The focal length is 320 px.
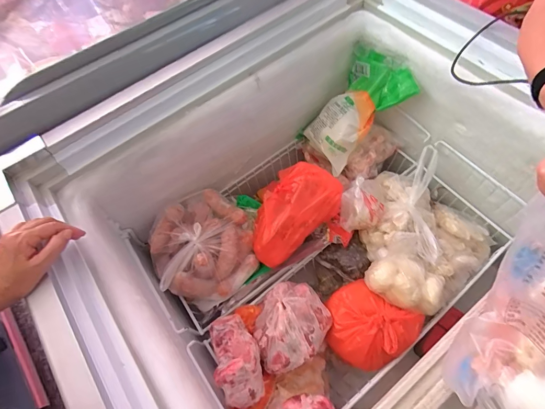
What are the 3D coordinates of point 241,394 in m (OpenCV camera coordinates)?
(-0.054, 0.333, 0.559)

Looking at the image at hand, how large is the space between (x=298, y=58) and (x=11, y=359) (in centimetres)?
123.0

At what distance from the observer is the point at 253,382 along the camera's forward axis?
56.7cm

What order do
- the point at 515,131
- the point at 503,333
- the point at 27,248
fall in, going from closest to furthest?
the point at 503,333 < the point at 27,248 < the point at 515,131

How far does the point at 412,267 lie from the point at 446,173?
281 millimetres

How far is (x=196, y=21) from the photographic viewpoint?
0.645 metres

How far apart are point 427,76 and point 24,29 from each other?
90.4 centimetres

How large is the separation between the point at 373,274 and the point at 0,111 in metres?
0.730

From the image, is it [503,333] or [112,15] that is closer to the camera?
[503,333]

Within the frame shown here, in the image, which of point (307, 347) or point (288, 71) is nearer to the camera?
point (307, 347)

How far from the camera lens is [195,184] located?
30.51 inches

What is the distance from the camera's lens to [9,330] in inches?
43.86

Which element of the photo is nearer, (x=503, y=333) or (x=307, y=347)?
(x=503, y=333)

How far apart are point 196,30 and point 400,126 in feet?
1.850

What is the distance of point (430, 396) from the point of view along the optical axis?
13.97 inches

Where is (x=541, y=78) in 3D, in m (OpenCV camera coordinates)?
(0.334, -0.156, 0.397)

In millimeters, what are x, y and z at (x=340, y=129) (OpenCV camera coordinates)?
(168, -186, 793)

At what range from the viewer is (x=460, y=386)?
0.303m

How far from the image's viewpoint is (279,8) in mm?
659

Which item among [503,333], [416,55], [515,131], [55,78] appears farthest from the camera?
[416,55]

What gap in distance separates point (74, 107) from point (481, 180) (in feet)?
2.819

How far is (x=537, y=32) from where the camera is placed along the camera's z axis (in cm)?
45.3

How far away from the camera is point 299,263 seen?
2.550 ft
